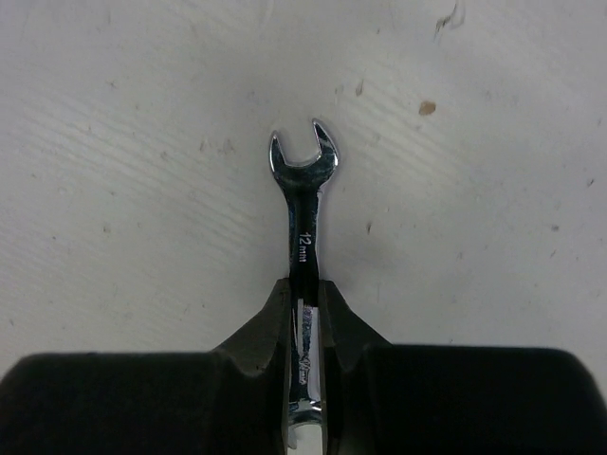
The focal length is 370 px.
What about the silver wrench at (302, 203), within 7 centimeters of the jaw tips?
Yes
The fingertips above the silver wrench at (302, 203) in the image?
No
